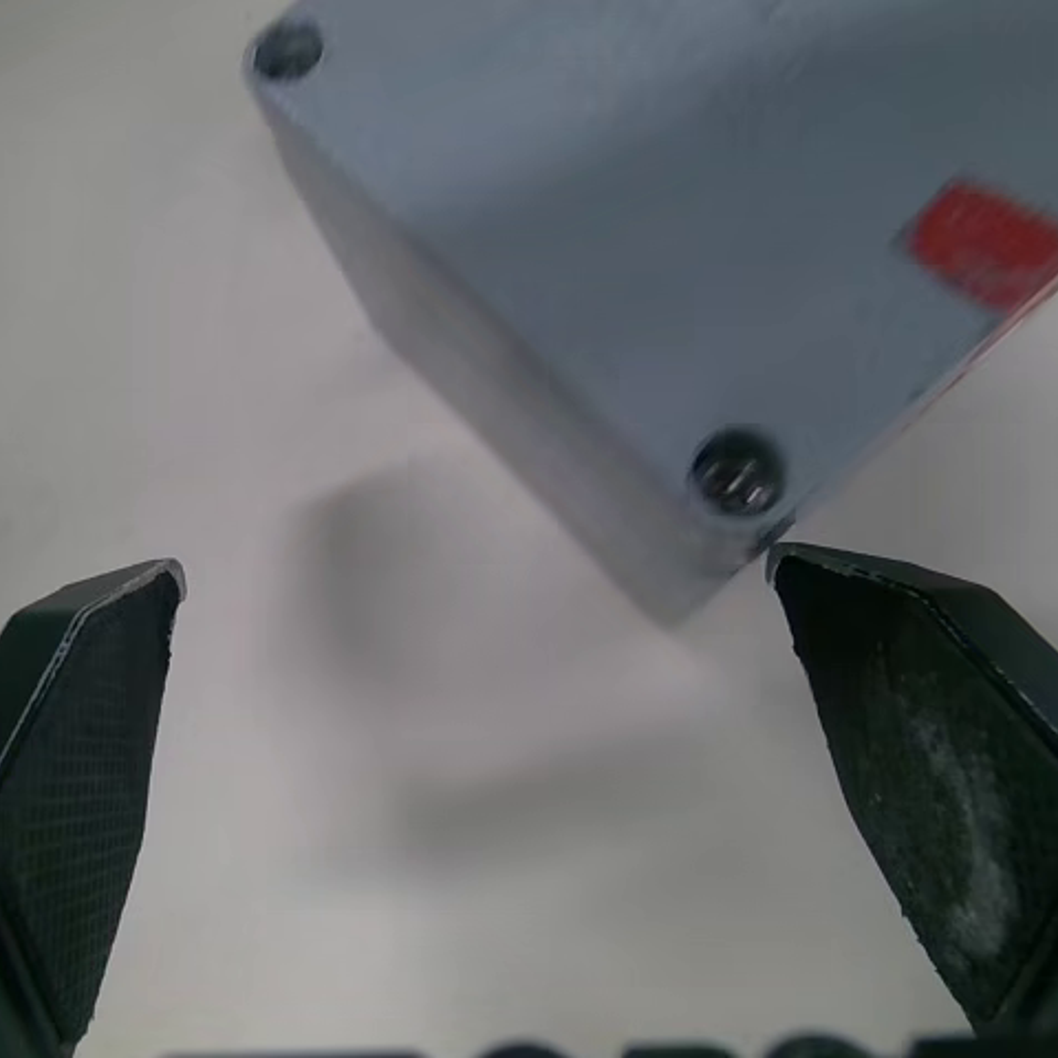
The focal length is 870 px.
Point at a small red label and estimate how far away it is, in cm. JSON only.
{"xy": [1001, 241], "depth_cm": 7.9}
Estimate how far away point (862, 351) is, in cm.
7.9
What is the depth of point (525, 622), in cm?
13.1
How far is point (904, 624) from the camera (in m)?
0.075
